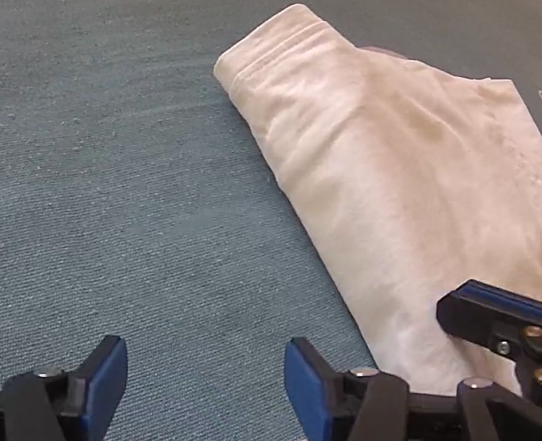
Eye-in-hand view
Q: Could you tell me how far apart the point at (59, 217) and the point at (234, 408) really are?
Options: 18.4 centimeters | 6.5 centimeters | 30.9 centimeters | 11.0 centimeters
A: 11.0 centimeters
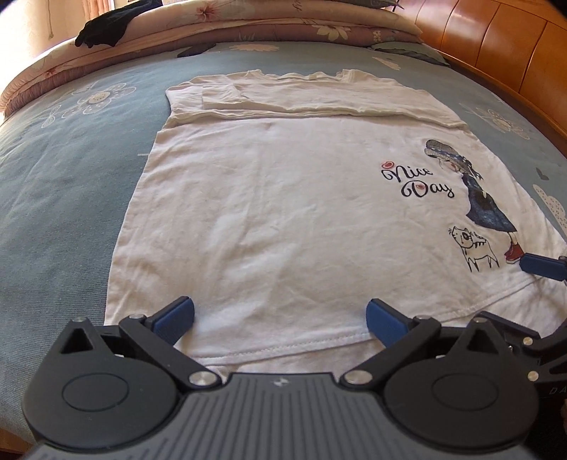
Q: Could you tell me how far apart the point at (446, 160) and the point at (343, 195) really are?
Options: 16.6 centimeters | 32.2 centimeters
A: 16.6 centimeters
